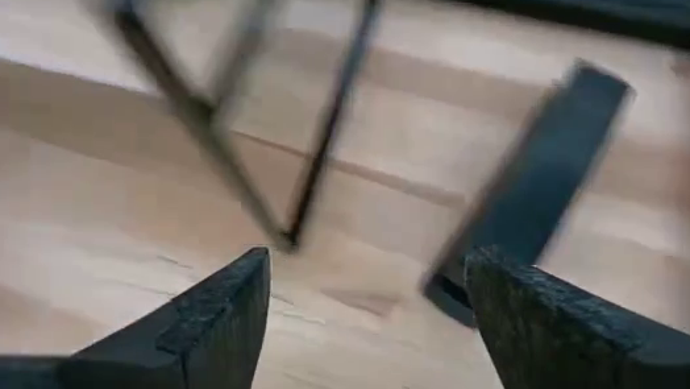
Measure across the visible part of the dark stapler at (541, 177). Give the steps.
Real size ≈ 14.8 cm
Edge pixels: (449, 316), (610, 74)
Size in the image = √((610 - 449)² + (316 - 74)²) = 291 px
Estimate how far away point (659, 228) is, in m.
0.23
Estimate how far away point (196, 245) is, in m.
0.24
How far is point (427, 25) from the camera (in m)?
0.29
